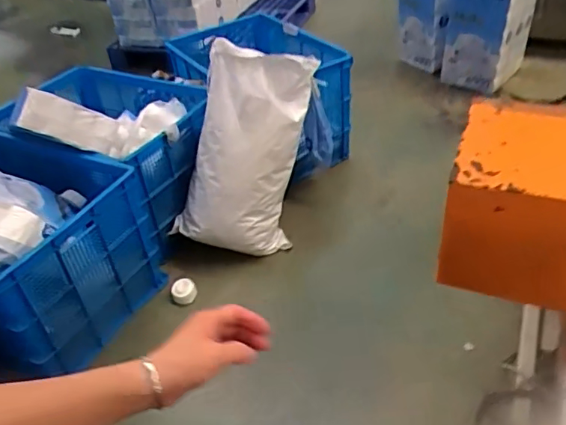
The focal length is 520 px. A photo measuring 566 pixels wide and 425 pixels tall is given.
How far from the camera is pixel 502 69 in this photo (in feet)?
8.677

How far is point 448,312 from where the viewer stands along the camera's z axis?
1.750 metres

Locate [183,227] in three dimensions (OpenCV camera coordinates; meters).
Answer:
(-0.362, 0.053, 1.916)

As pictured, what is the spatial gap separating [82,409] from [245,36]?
2.280 m

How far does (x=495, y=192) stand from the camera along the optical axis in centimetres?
73.3

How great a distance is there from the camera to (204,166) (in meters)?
1.899

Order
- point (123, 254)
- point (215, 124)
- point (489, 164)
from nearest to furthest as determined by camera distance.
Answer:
point (489, 164) < point (123, 254) < point (215, 124)

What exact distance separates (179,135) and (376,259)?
0.866 m

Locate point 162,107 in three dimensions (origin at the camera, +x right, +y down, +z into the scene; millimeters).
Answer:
(-445, -389, 1941)

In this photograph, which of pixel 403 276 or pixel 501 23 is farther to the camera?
pixel 501 23

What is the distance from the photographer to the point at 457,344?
62.94 inches

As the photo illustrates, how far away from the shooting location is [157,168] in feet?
5.806

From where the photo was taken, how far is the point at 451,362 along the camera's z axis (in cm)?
156.8

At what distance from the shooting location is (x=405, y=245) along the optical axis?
6.609 ft

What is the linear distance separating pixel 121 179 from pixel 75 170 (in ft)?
0.762

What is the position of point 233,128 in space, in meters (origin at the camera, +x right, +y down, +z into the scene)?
(-0.176, -0.297, 1.848)

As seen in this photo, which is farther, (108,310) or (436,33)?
(436,33)

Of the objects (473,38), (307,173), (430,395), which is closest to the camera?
(430,395)

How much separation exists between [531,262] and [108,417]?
626 mm

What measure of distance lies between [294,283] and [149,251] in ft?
1.761

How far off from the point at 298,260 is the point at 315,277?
9.1 cm

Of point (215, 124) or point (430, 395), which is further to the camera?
point (215, 124)

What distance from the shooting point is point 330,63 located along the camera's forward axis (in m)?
2.095
